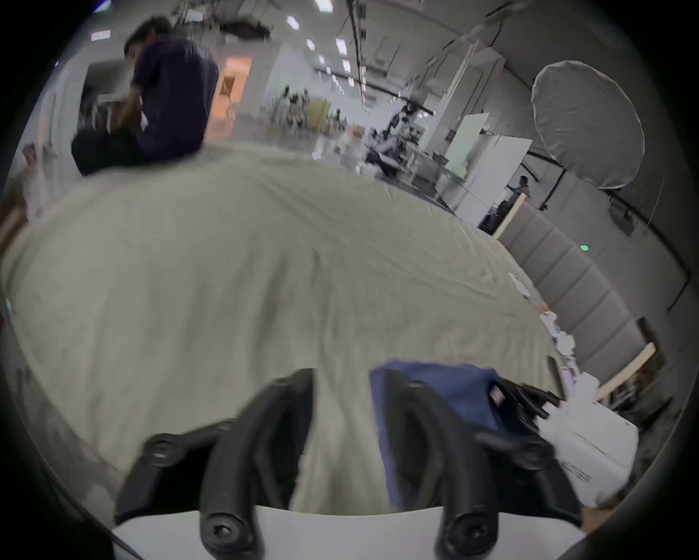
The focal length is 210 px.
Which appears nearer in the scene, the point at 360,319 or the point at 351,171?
the point at 360,319

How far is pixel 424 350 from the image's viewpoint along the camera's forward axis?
0.271 meters

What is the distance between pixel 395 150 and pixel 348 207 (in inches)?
162.24

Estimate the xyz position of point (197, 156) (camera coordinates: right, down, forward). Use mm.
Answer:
(-529, -432, 509)

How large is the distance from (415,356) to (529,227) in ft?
4.048

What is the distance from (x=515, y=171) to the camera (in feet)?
6.247

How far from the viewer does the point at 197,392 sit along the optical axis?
0.434ft

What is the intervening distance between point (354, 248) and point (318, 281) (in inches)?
5.18

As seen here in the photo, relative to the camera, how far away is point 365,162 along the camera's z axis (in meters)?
3.600

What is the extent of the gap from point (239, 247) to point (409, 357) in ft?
0.936

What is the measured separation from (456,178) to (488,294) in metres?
4.149

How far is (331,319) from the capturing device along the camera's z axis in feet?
0.825

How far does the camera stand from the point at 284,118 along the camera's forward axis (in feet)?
15.226

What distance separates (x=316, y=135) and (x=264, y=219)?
6272mm

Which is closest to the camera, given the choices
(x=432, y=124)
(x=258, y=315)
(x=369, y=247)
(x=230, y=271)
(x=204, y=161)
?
(x=258, y=315)

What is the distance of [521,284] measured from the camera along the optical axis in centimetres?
70.4

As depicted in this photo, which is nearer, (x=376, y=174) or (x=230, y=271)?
(x=230, y=271)

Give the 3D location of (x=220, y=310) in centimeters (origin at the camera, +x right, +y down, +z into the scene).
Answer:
(-14.1, 3.3, 19.9)

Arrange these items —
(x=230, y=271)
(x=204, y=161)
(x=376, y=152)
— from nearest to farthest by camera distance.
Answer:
(x=230, y=271) → (x=204, y=161) → (x=376, y=152)

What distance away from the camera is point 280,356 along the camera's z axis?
0.192 m

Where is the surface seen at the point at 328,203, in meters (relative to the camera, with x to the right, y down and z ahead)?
(-0.056, -0.201, 0.511)

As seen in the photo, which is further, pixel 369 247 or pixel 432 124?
pixel 432 124

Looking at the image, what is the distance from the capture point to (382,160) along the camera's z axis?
343.8 centimetres
